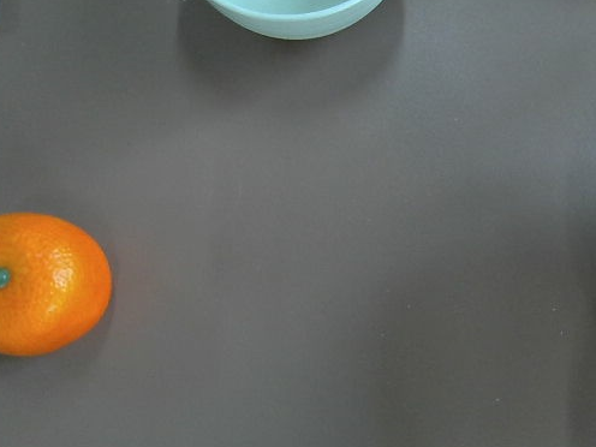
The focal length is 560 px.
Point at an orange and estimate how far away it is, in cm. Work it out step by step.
Location: (36, 284)
Opposite edges: (38, 214), (38, 355)
Apparent size = 355 - 214 = 141 px
Real size: about 7.0 cm
Depth = focal length * real size / apparent size = 560 * 7.0 / 141 = 27.8 cm
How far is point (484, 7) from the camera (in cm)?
33.4
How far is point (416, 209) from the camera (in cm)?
31.5
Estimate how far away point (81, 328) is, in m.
0.285
